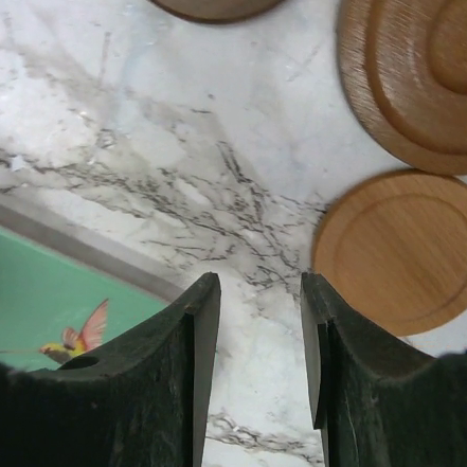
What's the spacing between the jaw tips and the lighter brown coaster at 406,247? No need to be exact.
~8 centimeters
